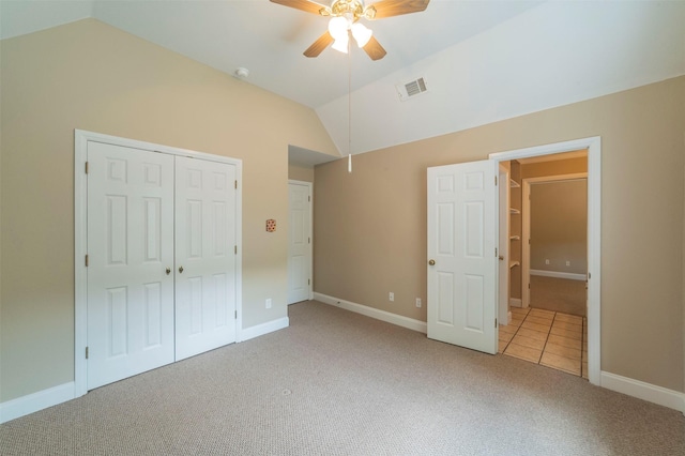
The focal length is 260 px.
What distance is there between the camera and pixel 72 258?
211 cm

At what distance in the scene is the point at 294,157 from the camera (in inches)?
172

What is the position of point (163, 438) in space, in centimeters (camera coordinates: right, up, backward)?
(-118, -139, -172)

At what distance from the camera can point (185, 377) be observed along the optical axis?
2420mm

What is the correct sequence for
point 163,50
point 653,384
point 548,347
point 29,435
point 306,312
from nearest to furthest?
point 29,435, point 653,384, point 163,50, point 548,347, point 306,312

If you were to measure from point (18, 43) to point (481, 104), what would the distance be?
392 cm

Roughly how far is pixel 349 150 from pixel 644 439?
4065 mm

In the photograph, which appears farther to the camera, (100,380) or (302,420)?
(100,380)

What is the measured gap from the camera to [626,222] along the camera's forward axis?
222 centimetres

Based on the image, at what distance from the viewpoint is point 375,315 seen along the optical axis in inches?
157

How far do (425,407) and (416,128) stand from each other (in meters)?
3.02

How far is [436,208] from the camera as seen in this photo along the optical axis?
10.4 ft

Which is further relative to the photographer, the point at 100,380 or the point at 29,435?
the point at 100,380

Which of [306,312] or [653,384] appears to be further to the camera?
[306,312]

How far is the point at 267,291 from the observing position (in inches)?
134

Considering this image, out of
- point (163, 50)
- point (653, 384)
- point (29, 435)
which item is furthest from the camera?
point (163, 50)

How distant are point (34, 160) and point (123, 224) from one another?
2.30 feet

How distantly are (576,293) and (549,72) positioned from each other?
4.96m

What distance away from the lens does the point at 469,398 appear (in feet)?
6.99

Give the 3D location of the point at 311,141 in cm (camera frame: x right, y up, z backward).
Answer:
(-45, 128, -388)

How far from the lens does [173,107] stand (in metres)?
2.62

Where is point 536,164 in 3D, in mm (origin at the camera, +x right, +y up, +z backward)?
(3936, 1290, -5305)

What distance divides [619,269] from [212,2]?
4.00 meters
